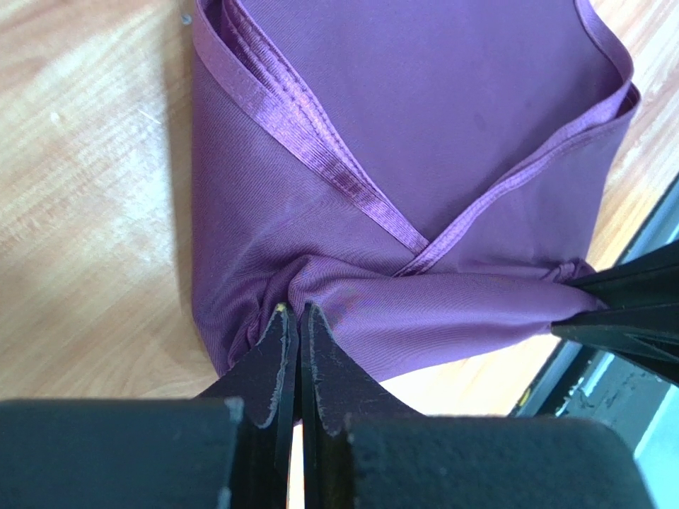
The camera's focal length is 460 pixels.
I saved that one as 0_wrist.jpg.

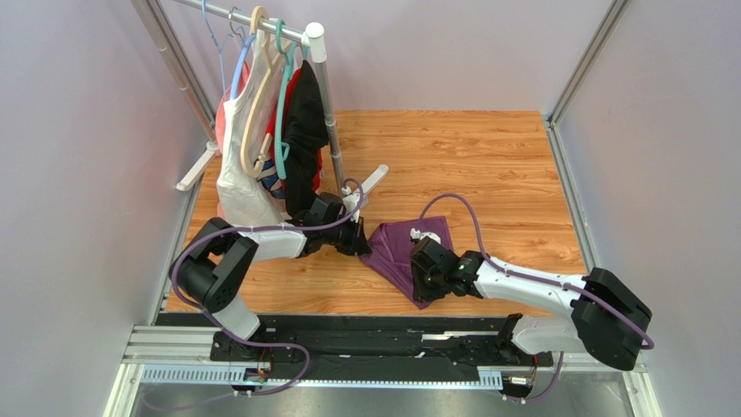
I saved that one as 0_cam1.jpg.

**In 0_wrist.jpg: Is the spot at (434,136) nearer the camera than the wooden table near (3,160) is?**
No.

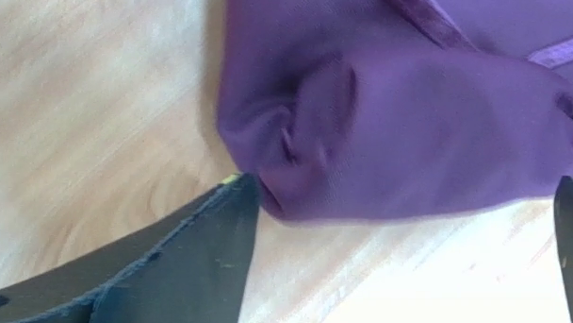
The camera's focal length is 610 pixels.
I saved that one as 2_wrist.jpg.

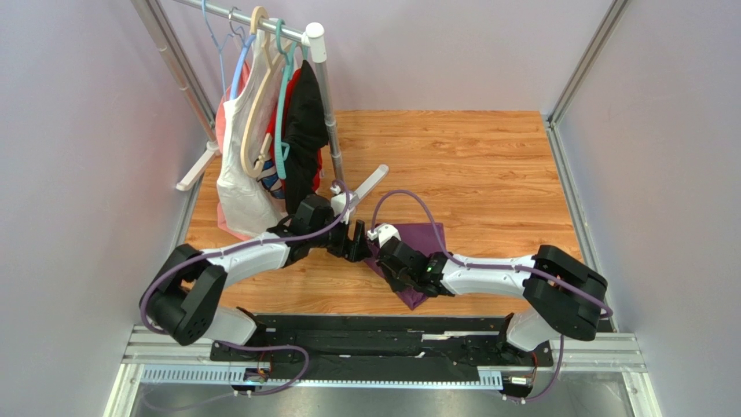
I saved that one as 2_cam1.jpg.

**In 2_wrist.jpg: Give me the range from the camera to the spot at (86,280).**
9.2 cm.

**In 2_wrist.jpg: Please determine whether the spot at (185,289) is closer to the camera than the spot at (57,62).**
Yes.

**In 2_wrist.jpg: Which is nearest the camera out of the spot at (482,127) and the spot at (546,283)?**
The spot at (482,127).

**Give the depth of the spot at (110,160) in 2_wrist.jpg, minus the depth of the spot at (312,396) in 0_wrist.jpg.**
9.9 cm.

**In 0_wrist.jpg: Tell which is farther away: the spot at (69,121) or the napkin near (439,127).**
The napkin near (439,127).

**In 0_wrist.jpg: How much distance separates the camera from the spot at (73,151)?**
11.9 cm.

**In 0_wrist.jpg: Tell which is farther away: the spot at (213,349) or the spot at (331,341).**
The spot at (213,349).

